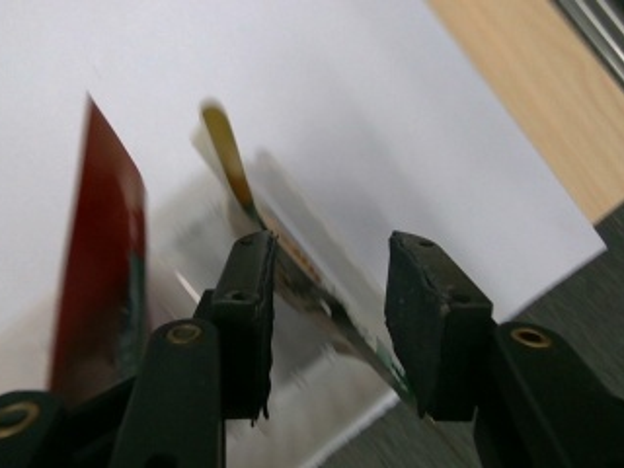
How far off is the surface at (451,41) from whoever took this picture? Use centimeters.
30.2
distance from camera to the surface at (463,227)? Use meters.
0.295
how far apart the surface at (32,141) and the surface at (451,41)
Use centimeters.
29.9
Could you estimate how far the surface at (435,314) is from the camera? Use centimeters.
7.6
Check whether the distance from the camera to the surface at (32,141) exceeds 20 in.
nope
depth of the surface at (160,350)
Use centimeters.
6.4
